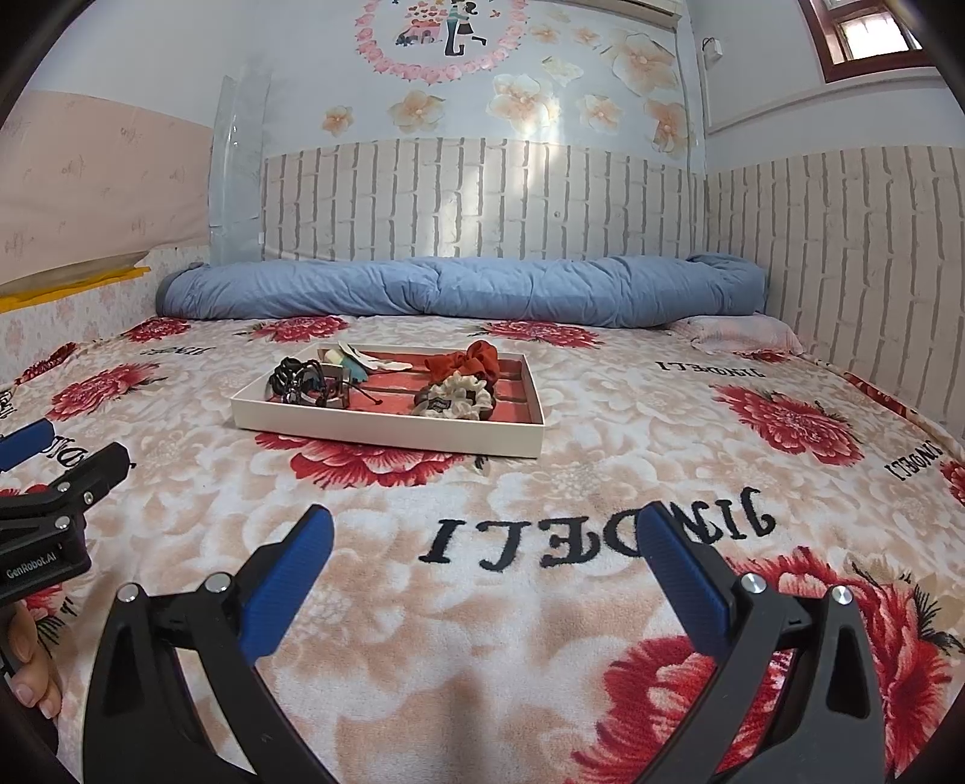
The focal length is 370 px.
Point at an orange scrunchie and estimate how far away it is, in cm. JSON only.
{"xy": [480, 360], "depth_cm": 48.1}
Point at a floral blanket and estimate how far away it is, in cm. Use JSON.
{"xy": [487, 627], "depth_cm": 16.5}
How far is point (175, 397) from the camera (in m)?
0.393
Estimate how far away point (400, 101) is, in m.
1.063
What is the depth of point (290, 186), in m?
1.164
